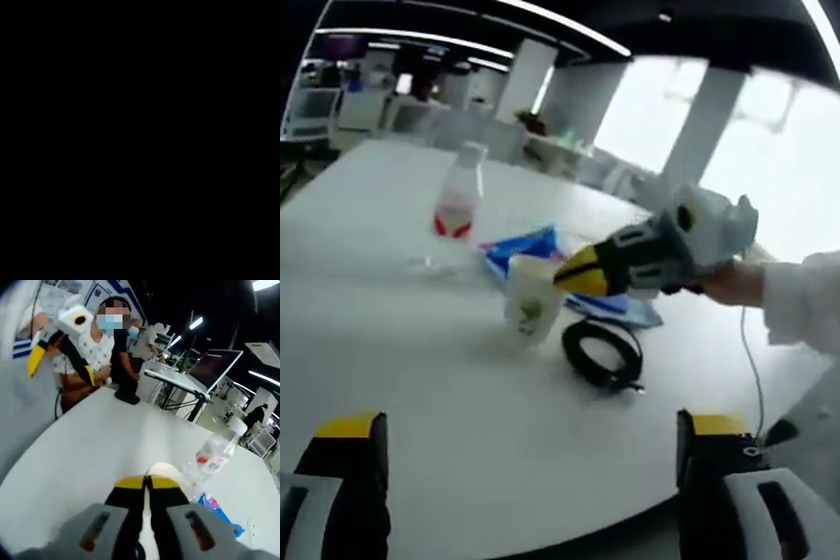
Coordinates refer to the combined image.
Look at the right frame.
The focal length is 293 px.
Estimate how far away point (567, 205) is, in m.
0.89
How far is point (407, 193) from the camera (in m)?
0.57
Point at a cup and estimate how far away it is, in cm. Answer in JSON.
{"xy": [529, 299], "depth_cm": 28.9}
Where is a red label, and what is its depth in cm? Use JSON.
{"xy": [463, 229], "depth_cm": 33.8}
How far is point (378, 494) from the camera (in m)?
0.06
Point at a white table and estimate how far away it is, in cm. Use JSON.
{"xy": [399, 407], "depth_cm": 21.8}
